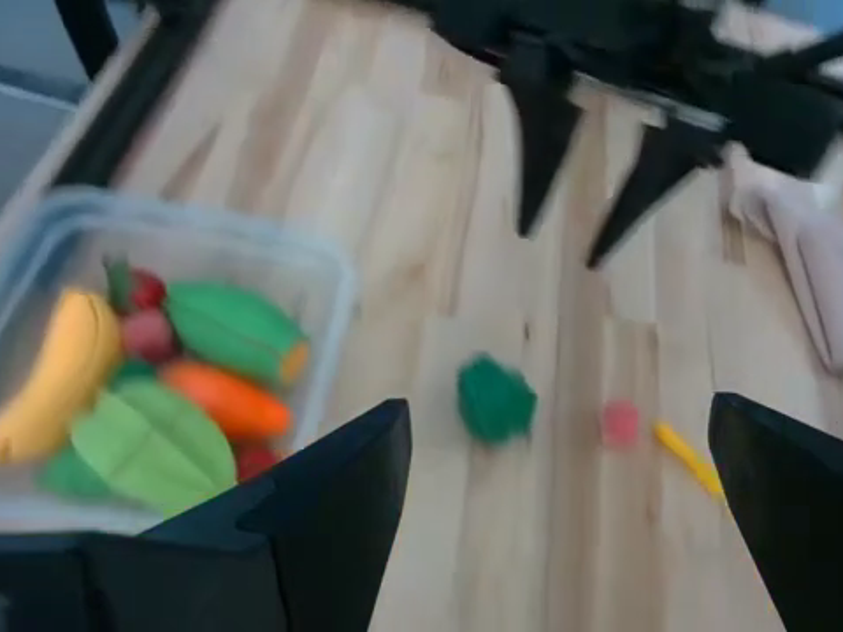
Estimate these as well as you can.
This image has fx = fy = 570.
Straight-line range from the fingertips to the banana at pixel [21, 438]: 292 mm.
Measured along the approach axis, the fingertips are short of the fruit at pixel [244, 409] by 174 mm.
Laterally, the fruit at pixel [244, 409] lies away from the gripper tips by 151 mm left.
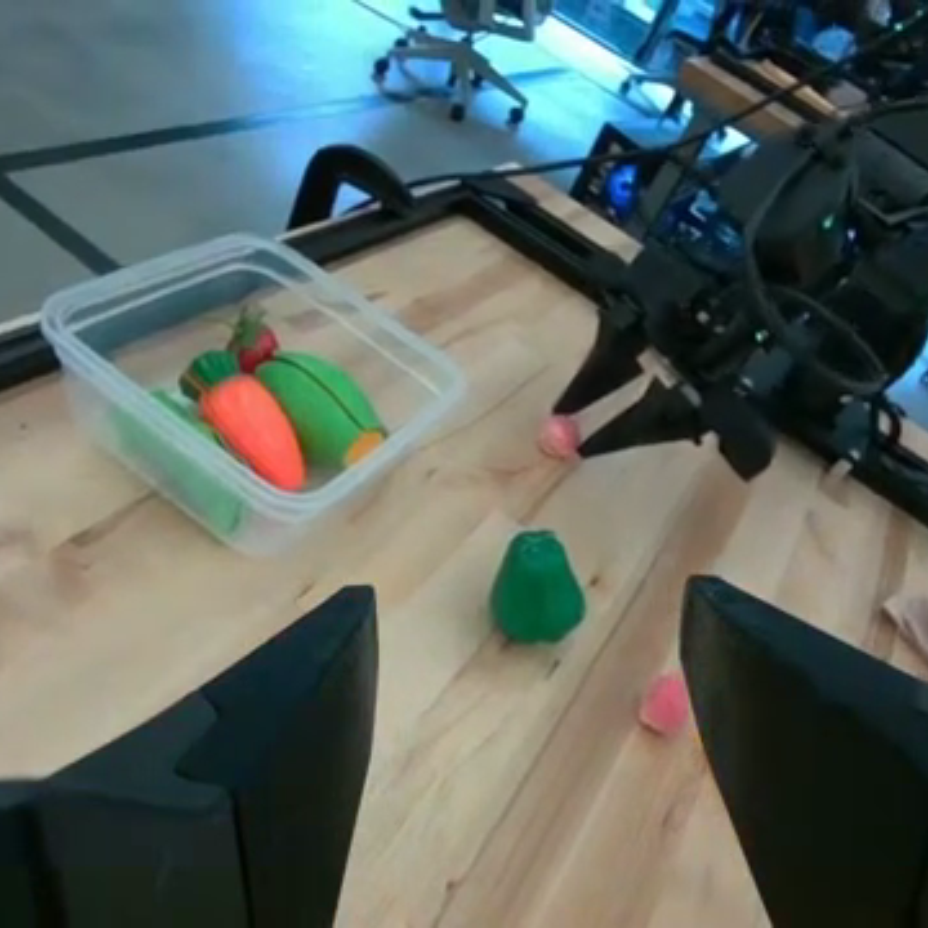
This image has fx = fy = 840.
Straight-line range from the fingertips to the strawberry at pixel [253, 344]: 410 mm.
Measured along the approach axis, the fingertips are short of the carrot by 320 mm.
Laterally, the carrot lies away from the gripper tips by 117 mm left.
